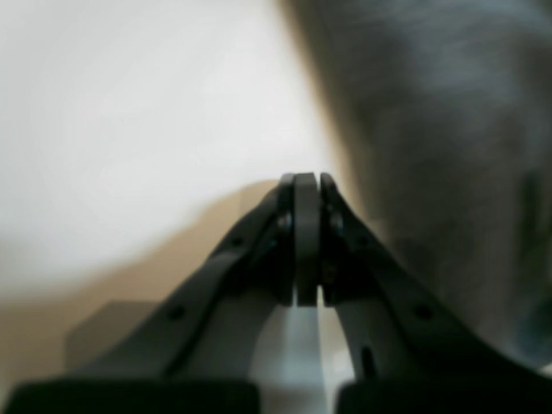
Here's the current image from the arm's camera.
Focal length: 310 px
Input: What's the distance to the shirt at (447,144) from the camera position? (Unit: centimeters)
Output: 13.3 centimeters
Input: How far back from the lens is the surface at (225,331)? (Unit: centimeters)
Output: 7.2 centimeters
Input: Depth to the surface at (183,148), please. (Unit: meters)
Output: 0.111 meters
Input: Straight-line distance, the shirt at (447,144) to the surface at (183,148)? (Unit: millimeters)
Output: 111 millimeters
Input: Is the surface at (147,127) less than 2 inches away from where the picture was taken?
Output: no
